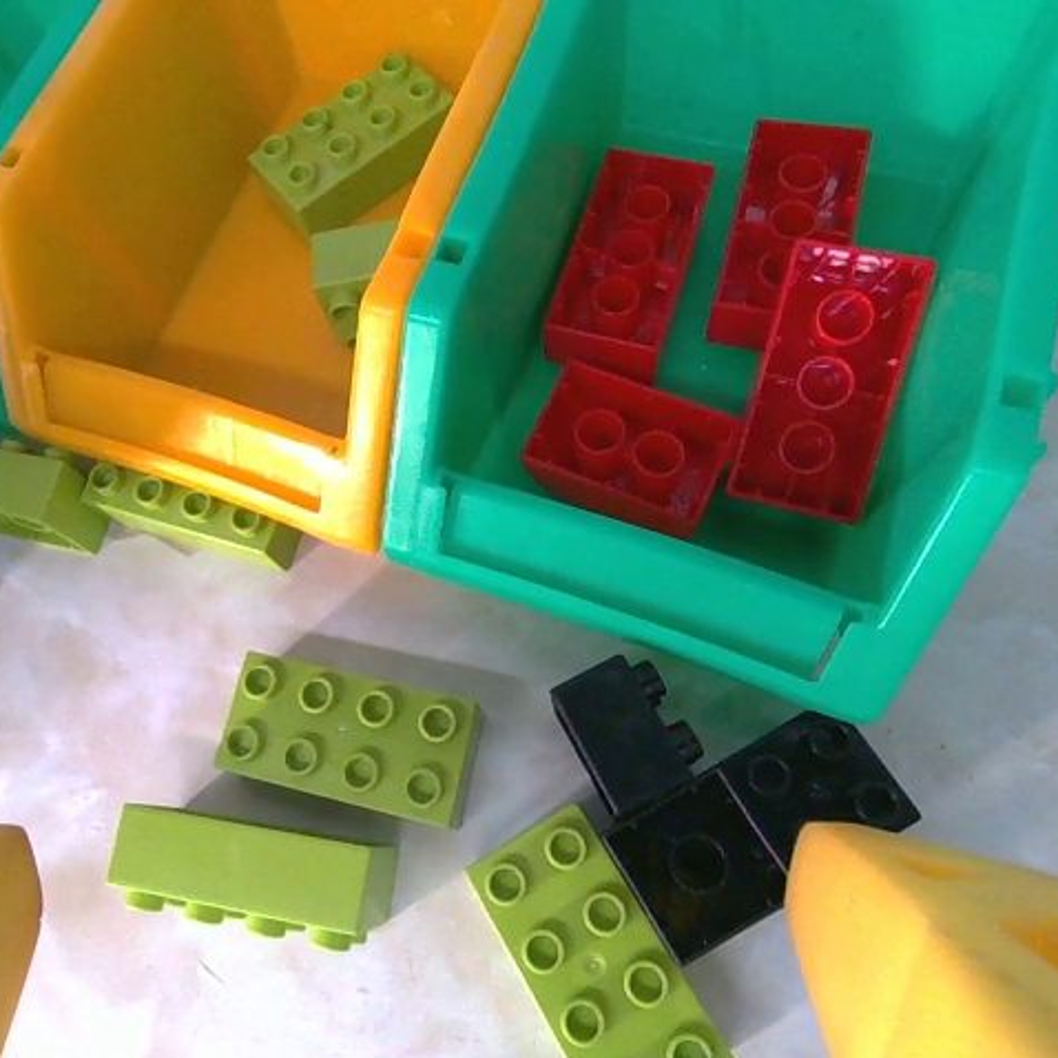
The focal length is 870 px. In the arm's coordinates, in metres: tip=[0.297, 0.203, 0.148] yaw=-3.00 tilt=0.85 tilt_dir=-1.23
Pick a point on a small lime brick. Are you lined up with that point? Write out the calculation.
Small lime brick: at (609, 986)
Going straight down, the gripper lands at: (519, 876)
Error right in the image ≈ 0.019 m
Error up in the image ≈ -0.023 m
Image right, in the arm's axes = (cos(yaw), sin(yaw)) = (cos(-3.00), sin(-3.00)) = (-0.990, -0.141)
Image up, in the arm's axes = (-sin(yaw), cos(yaw)) = (0.141, -0.990)
Move = error right · image right + error up · image up = 0.019 · (-0.990, -0.141) + (-0.023) · (0.141, -0.990) = (-0.022, 0.020) m
New position = tip + move = (0.297, 0.203) + (-0.022, 0.020) = (0.275, 0.223) m
Length of the move = √((-0.022)² + 0.020²) = 0.030 m
Lined up (within 0.02 m)? 0.030 ≥ 0.02, so no
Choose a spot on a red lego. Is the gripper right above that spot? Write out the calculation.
Red lego: at (855, 304)
Going straight down, the gripper lands at: (519, 876)
Error right in the image ≈ 0.089 m
Error up in the image ≈ 0.128 m
Image right, in the arm's axes = (cos(yaw), sin(yaw)) = (cos(-3.00), sin(-3.00)) = (-0.990, -0.141)
Image up, in the arm's axes = (-sin(yaw), cos(yaw)) = (0.141, -0.990)
Move = error right · image right + error up · image up = 0.089 · (-0.990, -0.141) + 0.128 · (0.141, -0.990) = (-0.070, -0.139) m
New position = tip + move = (0.297, 0.203) + (-0.070, -0.139) = (0.227, 0.064) m
Length of the move = √((-0.070)² + (-0.139)²) = 0.156 m
Lined up (within 0.02 m)? 0.156 ≥ 0.02, so no
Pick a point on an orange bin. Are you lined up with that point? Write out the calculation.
Orange bin: at (167, 341)
Going straight down, the gripper lands at: (519, 876)
Error right in the image ≈ -0.110 m
Error up in the image ≈ 0.165 m
Image right, in the arm's axes = (cos(yaw), sin(yaw)) = (cos(-3.00), sin(-3.00)) = (-0.990, -0.141)
Image up, in the arm's axes = (-sin(yaw), cos(yaw)) = (0.141, -0.990)
Move = error right · image right + error up · image up = -0.110 · (-0.990, -0.141) + 0.165 · (0.141, -0.990) = (0.132, -0.148) m
New position = tip + move = (0.297, 0.203) + (0.132, -0.148) = (0.429, 0.055) m
Length of the move = √(0.132² + (-0.148)²) = 0.198 m
Lined up (within 0.02 m)? 0.198 ≥ 0.02, so no
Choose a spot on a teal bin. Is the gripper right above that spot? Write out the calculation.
Teal bin: at (977, 94)
Going straight down, the gripper lands at: (519, 876)
Error right in the image ≈ 0.131 m
Error up in the image ≈ 0.190 m
Image right, in the arm's axes = (cos(yaw), sin(yaw)) = (cos(-3.00), sin(-3.00)) = (-0.990, -0.141)
Image up, in the arm's axes = (-sin(yaw), cos(yaw)) = (0.141, -0.990)
Move = error right · image right + error up · image up = 0.131 · (-0.990, -0.141) + 0.190 · (0.141, -0.990) = (-0.103, -0.207) m
New position = tip + move = (0.297, 0.203) + (-0.103, -0.207) = (0.194, -0.004) m
Length of the move = √((-0.103)² + (-0.207)²) = 0.231 m
Lined up (within 0.02 m)? 0.231 ≥ 0.02, so no
